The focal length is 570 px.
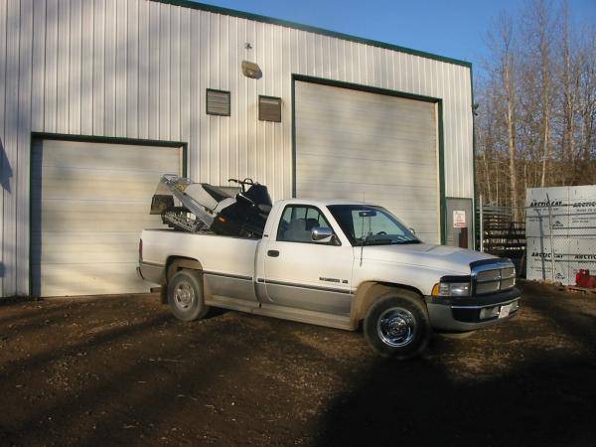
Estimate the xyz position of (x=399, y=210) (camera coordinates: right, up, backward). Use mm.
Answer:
(2812, 370, -15703)

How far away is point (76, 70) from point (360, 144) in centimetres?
716

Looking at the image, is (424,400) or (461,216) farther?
(461,216)

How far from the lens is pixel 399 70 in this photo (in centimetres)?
1570

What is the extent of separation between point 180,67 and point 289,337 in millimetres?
7166

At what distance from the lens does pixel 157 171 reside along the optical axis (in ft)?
40.3

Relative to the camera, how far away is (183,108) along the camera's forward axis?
40.8ft

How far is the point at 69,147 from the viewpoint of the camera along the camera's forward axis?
451 inches

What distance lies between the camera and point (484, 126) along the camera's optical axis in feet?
125

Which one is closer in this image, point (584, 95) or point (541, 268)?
point (541, 268)

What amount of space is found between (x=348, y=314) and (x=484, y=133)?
34.3m

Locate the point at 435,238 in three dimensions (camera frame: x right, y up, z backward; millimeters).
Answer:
(3966, -444, -16391)

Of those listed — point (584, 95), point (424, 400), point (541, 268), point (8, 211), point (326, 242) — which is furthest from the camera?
point (584, 95)

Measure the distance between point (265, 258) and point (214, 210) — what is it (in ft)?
5.66

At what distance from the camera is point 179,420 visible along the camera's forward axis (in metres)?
4.67

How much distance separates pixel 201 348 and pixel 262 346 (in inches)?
30.9

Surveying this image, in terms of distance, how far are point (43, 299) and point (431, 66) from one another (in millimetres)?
11953

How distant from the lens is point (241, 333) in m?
8.07

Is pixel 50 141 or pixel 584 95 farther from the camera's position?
pixel 584 95

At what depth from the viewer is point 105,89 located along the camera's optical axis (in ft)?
38.3

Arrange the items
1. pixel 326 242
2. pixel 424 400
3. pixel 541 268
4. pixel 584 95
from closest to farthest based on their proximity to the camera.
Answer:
pixel 424 400 < pixel 326 242 < pixel 541 268 < pixel 584 95

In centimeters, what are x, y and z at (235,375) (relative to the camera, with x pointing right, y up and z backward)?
(-65, -161, -600)

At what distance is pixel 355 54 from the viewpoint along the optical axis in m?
14.8
